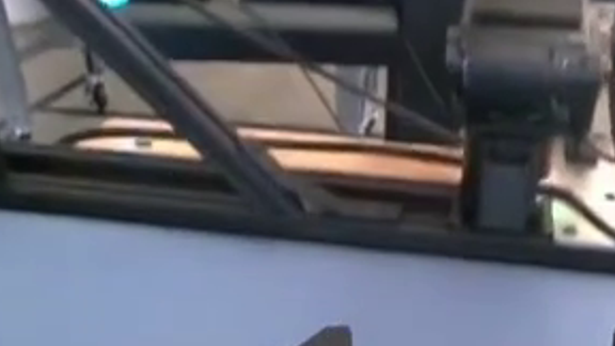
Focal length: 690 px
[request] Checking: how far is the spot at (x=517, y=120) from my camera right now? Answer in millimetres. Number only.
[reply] 389
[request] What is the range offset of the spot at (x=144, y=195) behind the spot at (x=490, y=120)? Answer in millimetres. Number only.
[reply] 92
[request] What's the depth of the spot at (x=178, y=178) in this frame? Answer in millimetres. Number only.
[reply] 506
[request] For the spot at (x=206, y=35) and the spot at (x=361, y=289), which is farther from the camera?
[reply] spot at (x=206, y=35)
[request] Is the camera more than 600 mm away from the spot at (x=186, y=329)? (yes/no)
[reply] no
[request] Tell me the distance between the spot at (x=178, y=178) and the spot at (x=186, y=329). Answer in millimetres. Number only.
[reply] 158
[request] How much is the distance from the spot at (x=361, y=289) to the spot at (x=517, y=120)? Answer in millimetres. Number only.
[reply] 133
